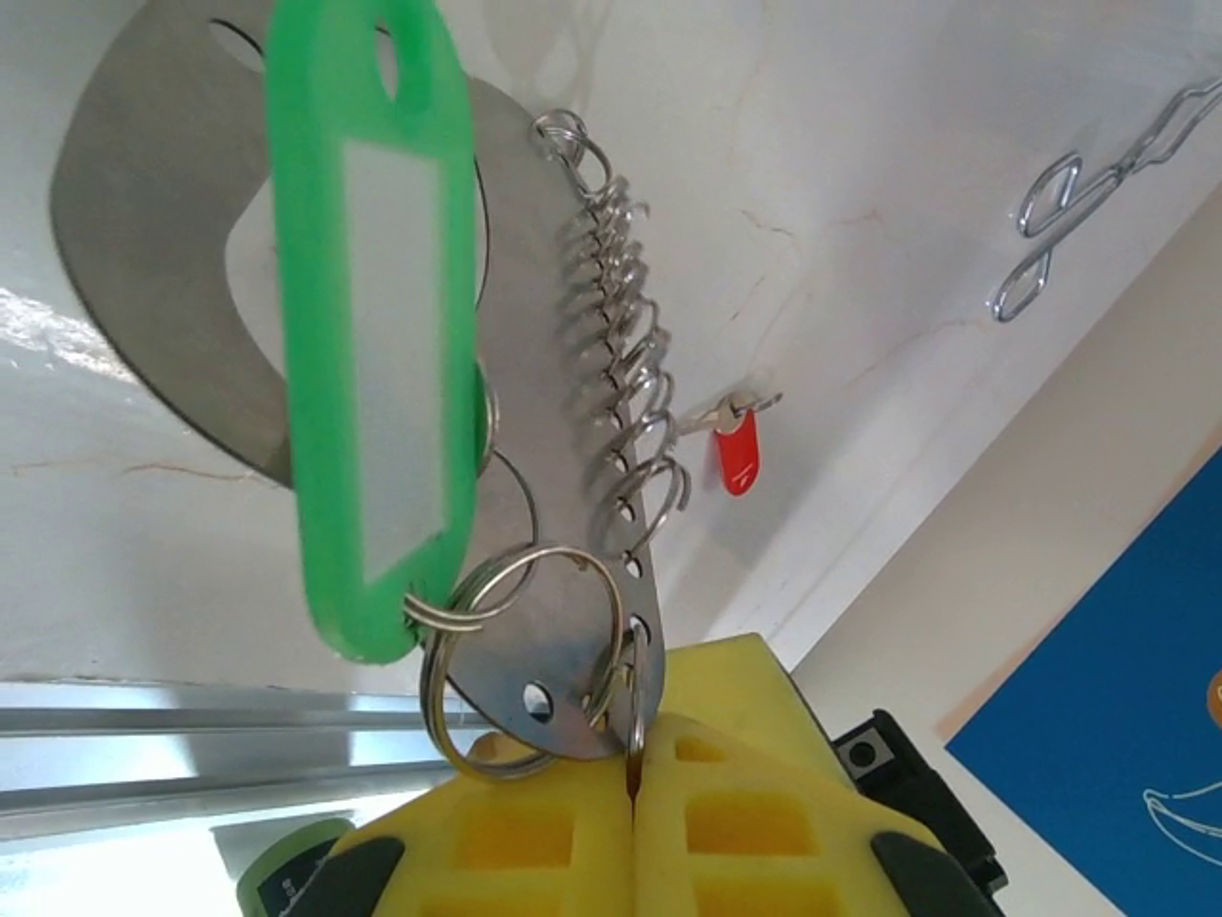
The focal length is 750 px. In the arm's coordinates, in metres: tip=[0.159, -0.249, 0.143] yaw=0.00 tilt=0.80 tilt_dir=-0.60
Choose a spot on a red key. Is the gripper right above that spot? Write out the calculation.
Red key: pixel (743, 455)
Spot straight below the gripper: (234, 286)
Gap right in the picture ≈ 0.161 m
Gap up in the picture ≈ -0.161 m
Picture right, in the arm's axes = (cos(yaw), sin(yaw)) = (cos(0.00), sin(0.00)) = (1.000, 0.000)
Picture up, in the arm's axes = (-sin(yaw), cos(yaw)) = (0.000, 1.000)
Move = gap right · picture right + gap up · picture up = 0.161 · (1.000, 0.000) + (-0.161) · (0.000, 1.000) = (0.161, -0.161) m
New position = tip + move = (0.159, -0.249) + (0.161, -0.161) = (0.320, -0.410) m
Length of the move = √(0.161² + (-0.161)²) = 0.228 m
Lined up (within 0.02 m)? 0.228 ≥ 0.02, so no
